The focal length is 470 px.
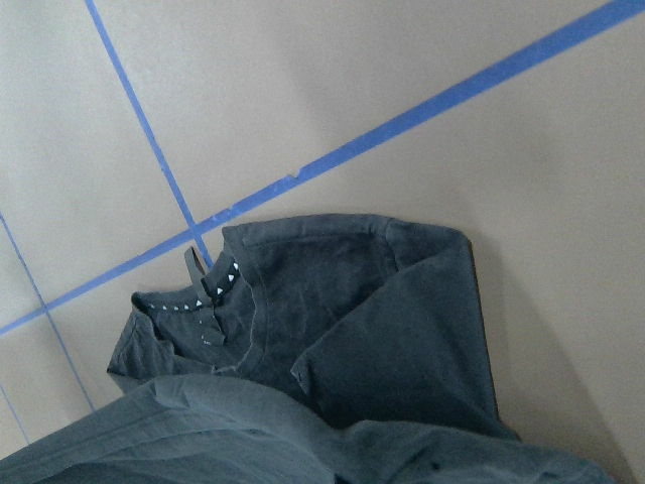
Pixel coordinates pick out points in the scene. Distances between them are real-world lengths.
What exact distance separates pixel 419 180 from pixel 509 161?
5.1 centimetres

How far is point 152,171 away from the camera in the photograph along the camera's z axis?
1.361 ft

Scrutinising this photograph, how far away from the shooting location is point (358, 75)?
27.4cm

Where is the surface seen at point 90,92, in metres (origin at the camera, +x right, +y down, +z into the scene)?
(-0.217, -0.138, 0.433)

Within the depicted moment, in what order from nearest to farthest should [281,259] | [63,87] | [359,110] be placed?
[359,110] < [281,259] < [63,87]

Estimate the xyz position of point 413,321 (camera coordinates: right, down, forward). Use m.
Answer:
(0.057, 0.051, 0.296)

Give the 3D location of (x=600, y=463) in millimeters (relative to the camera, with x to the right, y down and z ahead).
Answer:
(154, 124, 259)

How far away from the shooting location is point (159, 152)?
0.401 meters

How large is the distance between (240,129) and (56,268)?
391 millimetres

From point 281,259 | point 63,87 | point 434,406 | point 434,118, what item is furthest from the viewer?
point 63,87

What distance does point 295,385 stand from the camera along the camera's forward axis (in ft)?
1.257

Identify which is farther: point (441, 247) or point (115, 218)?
point (115, 218)

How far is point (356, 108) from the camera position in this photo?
0.281 m

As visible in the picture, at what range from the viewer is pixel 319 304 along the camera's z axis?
0.340 metres

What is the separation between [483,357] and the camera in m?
0.277

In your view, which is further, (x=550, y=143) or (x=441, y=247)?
(x=441, y=247)

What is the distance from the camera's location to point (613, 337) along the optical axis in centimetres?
23.6

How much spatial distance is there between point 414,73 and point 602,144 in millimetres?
100

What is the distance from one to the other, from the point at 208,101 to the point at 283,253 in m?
0.128

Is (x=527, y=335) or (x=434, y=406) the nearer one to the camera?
(x=527, y=335)

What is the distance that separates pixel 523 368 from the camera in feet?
0.881

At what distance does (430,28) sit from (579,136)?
0.304ft

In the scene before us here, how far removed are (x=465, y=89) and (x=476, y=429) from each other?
0.205 m
